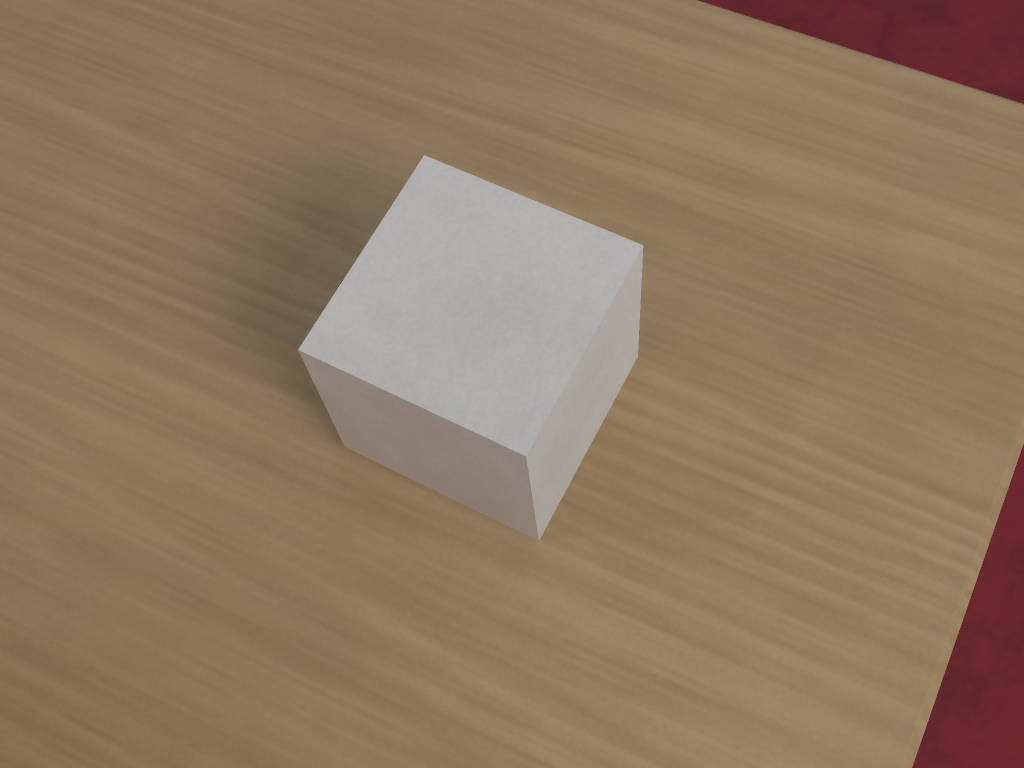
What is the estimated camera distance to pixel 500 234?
0.212 meters

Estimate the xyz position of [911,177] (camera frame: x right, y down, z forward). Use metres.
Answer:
(0.079, -0.041, 0.259)

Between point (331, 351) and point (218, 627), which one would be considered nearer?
point (331, 351)

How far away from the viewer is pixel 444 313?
207 millimetres

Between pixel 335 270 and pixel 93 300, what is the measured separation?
0.048m

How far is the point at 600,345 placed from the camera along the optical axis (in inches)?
8.33

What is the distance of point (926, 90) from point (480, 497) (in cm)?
12.7

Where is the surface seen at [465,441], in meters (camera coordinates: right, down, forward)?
(-0.007, 0.009, 0.204)

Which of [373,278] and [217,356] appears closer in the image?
[373,278]

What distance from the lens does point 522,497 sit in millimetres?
215

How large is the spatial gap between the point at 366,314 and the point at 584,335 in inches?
1.37

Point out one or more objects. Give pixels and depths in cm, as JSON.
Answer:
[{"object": "block", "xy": [479, 343], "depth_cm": 20.4}]

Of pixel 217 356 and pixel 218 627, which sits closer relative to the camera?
pixel 218 627

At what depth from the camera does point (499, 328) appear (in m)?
0.205

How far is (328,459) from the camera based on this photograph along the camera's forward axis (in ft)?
0.793

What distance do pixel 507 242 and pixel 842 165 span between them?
0.086 metres

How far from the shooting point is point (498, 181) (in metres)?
0.265

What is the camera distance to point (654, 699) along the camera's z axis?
0.220 metres
